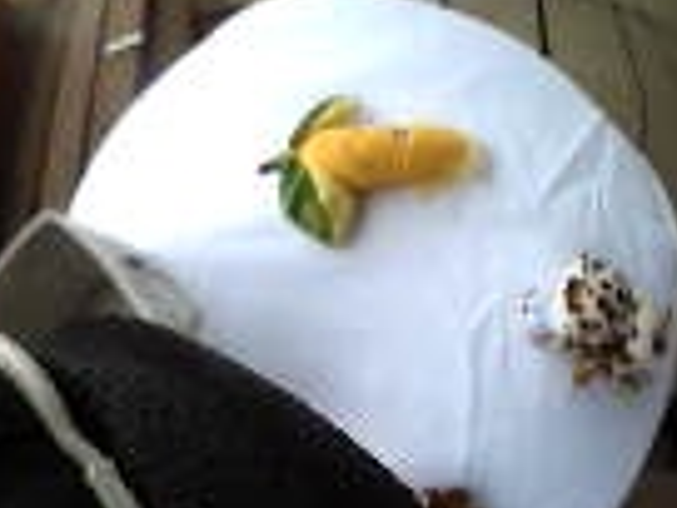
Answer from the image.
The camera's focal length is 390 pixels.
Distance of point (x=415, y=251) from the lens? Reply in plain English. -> Roughly 15.2 in from the viewpoint.
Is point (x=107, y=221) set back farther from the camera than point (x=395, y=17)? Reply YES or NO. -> NO.
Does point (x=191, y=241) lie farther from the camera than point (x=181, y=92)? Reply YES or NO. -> NO.
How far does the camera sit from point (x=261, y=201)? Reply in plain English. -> 16.0 in from the camera.
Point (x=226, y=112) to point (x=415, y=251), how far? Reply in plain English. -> ~10.2 in
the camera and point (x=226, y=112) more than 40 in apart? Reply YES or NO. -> NO.
